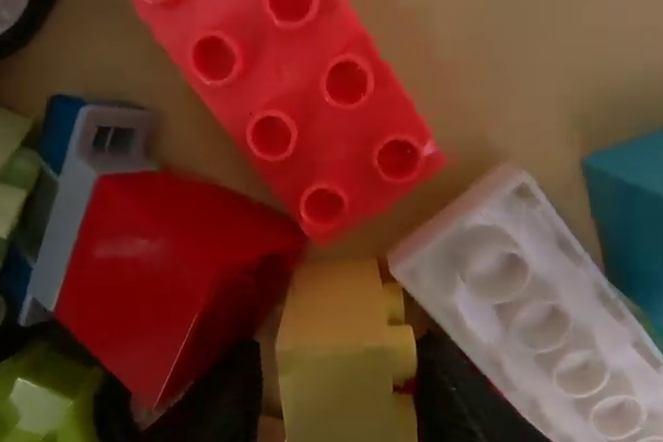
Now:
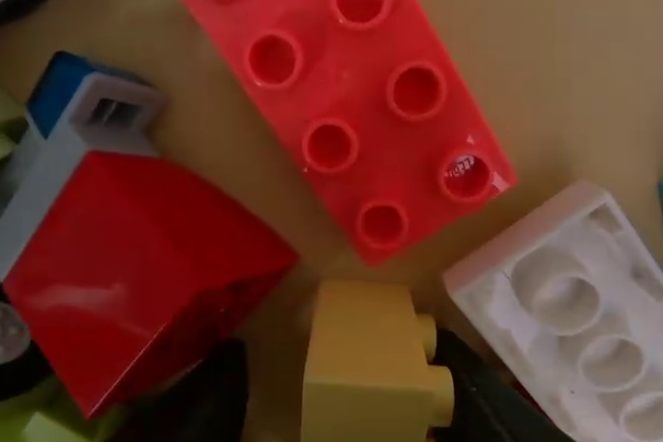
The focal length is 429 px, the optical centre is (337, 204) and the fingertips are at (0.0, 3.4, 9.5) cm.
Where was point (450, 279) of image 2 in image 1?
[392, 256]
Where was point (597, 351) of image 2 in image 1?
[531, 317]
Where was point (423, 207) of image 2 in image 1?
[361, 189]
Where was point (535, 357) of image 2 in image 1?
[475, 325]
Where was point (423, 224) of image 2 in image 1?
[362, 205]
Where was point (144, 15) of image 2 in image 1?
[120, 34]
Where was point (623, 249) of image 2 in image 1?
[546, 223]
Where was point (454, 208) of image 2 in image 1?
[389, 188]
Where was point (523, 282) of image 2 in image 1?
[459, 257]
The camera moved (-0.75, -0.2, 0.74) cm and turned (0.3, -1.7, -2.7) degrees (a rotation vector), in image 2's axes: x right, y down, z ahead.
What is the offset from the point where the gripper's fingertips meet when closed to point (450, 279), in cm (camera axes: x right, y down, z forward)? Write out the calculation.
Same point in image 1: (392, 256)
Lens distortion: small
Without the rotation = (392, 256) rotated by (-0.3, 1.7, 2.7) degrees = (402, 261)
Disparity in x = 402 − 450 = -48 px
Pixels from centre = 402 − 337 = 65 px
Depth = (focal length × move right − pixels from centre × move ahead) / disparity = (429 × (-0.75) − 65 × 0.74) / (-48) = (-321.75 − 48.1) / (-48) = -369.85 / (-48) = 7.7 cm
Right of the camera = (x − centre x) × depth / focal length = (450 − 337) × 7.7 / 429 = 2.0 cm
Down from the camera = (y − centre y) × depth / focal length = (279 − 204) × 7.7 / 429 = 1.3 cm
From the fingertips = (right, down, depth) − fingertips = (2.0, 1.3, 7.7) − (0.0, 3.4, 9.5) = (2.0, -2.1, -1.8) cm
If I closed now, would that point be between the fingertips? no
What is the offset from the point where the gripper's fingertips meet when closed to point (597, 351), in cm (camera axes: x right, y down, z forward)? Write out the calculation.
Same point in image 1: (531, 317)
Lens distortion: small
Without the rotation = (531, 317) rotated by (-0.3, 1.7, 2.7) degrees = (541, 330)
Disparity in x = 541 − 597 = -56 px
Pixels from centre = 541 − 337 = 204 px
Depth = (focal length × move right − pixels from centre × move ahead) / disparity = (429 × (-0.75) − 204 × 0.74) / (-56) = (-321.75 − 150.96) / (-56) = -472.71 / (-56) = 8.4 cm
Right of the camera = (x − centre x) × depth / focal length = (597 − 337) × 8.4 / 429 = 5.1 cm
Down from the camera = (y − centre y) × depth / focal length = (351 − 204) × 8.4 / 429 = 2.9 cm
From the fingertips = (right, down, depth) − fingertips = (5.1, 2.9, 8.4) − (0.0, 3.4, 9.5) = (5.1, -0.5, -1.1) cm
If I closed now, would that point be between the fingertips? no
